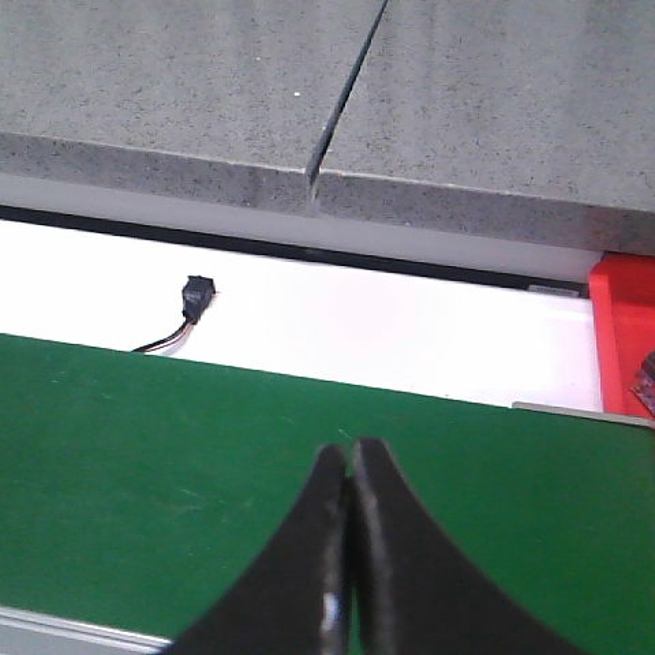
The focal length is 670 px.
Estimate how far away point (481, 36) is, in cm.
64.9
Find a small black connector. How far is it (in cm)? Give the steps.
Pixel: (199, 292)
Edge pixels: (185, 318), (205, 277)
Span in pixels = sqrt((205 - 185)^2 + (318 - 277)^2) = 46 px
True span ≈ 3.6 cm
Depth = focal length * true span / span in pixels = 670 * 3.6 / 46 = 52.4 cm
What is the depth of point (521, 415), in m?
0.365
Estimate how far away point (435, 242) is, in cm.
52.8
